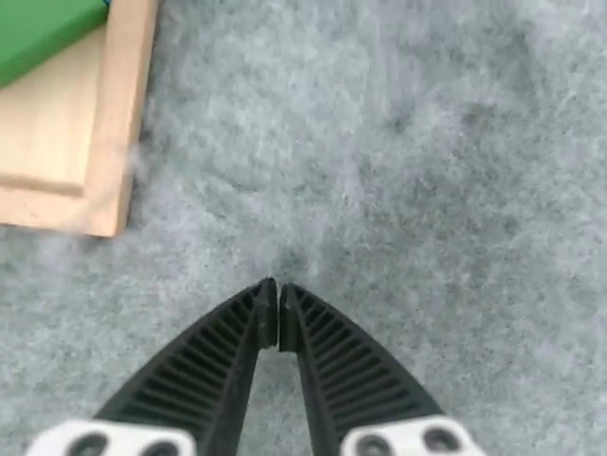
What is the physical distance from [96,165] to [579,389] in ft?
0.57

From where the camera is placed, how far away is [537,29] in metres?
0.14

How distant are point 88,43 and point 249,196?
0.213ft

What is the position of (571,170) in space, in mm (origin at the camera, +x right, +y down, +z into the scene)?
(88, -20, 146)

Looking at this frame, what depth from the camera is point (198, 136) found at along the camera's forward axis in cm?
13.1

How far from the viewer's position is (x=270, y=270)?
0.14 m

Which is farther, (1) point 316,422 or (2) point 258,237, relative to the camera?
(2) point 258,237

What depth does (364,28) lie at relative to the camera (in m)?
0.14

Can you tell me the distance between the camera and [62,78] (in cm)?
12.6

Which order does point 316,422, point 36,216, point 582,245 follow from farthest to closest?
point 582,245 > point 36,216 > point 316,422

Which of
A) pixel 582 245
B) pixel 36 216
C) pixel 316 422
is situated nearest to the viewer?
pixel 316 422

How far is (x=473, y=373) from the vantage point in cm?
14.4

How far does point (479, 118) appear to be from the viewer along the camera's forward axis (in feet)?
0.46

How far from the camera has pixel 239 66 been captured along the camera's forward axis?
13.2cm

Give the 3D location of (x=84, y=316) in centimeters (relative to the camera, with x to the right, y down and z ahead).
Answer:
(-6.8, 2.7, 12.9)

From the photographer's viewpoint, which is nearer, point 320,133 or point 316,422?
point 316,422

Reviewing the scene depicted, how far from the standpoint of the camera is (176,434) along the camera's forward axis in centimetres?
7.3

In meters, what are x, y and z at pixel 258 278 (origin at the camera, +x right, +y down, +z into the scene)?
(-0.017, 0.016, 0.134)

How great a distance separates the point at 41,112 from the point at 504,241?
15.0 cm

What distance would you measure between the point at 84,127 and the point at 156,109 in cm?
2.1

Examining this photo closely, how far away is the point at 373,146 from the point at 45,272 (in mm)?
106

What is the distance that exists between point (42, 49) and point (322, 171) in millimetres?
89

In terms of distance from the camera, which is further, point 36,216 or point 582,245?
point 582,245
